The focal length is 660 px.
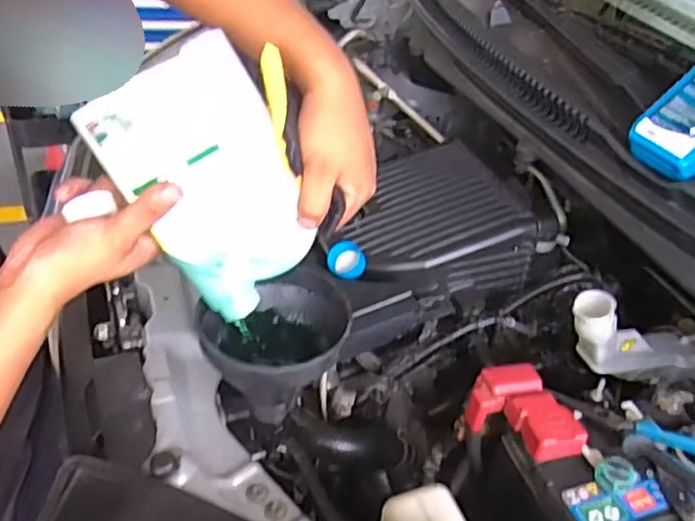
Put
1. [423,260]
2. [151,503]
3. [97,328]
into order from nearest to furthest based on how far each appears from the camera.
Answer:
[151,503]
[97,328]
[423,260]

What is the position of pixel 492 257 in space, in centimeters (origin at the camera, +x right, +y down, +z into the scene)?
(17.8, -0.4, 81.4)

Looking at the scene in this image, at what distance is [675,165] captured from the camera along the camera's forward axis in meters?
0.653

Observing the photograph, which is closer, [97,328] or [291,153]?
[291,153]

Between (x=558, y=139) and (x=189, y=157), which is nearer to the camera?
(x=189, y=157)

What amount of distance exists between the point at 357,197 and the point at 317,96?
3.39 inches

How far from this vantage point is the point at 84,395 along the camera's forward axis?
0.667m

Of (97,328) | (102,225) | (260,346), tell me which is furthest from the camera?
(97,328)

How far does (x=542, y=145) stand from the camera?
814mm

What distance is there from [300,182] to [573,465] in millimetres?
359

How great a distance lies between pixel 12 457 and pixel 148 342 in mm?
175

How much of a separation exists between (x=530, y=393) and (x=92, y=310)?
480 mm

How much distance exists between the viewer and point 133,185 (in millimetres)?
512

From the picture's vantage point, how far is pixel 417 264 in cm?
79.6

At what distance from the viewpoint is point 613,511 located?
57.1 centimetres

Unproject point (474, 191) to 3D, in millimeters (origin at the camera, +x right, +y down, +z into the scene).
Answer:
(164, -88, 853)

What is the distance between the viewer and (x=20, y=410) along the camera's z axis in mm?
674

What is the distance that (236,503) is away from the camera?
23.18 inches

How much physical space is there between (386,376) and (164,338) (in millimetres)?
258

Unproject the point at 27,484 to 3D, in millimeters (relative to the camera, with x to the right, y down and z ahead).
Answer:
(-334, 234, 694)

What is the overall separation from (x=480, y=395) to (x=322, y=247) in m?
0.278

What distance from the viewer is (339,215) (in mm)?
535

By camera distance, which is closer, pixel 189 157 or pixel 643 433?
pixel 189 157
